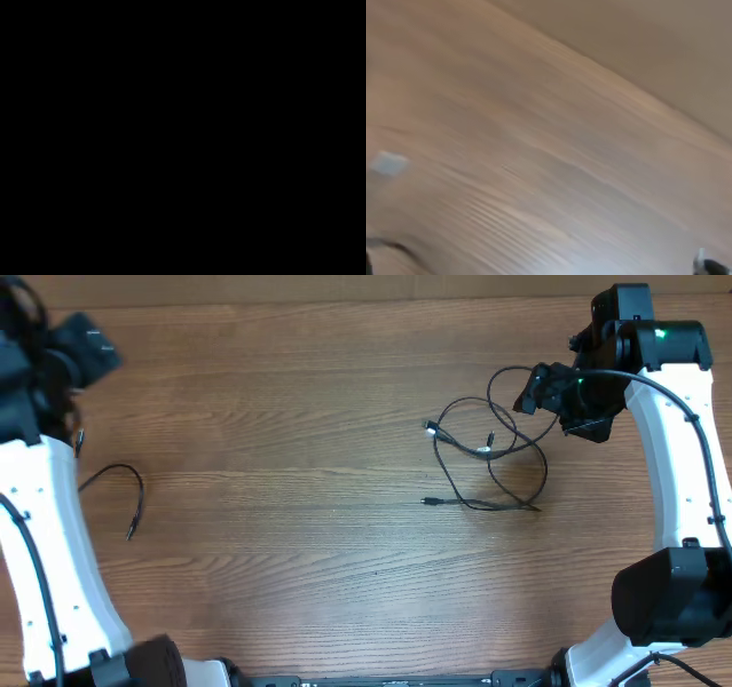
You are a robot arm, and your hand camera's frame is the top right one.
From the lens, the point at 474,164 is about 18.0 in away.
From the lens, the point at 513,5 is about 22.0 in away.
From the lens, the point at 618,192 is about 18.7 in away.
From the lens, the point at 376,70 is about 19.2 in away.
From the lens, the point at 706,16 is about 16.2 in away.
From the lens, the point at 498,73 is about 20.5 in away.
